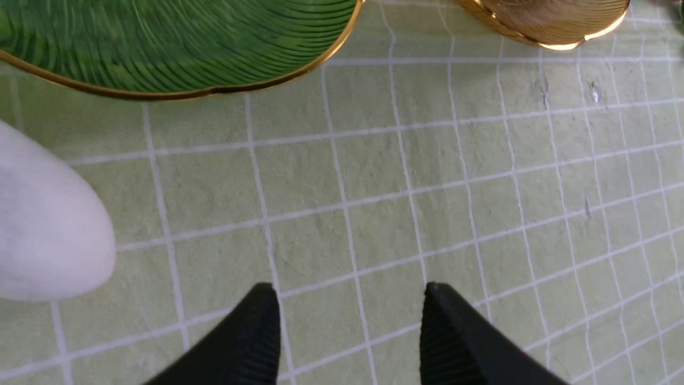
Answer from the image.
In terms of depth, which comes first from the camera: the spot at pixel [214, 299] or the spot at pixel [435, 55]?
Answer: the spot at pixel [214, 299]
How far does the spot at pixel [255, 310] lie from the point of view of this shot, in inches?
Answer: 3.8 inches
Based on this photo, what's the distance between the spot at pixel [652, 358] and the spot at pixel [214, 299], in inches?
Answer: 15.1 inches
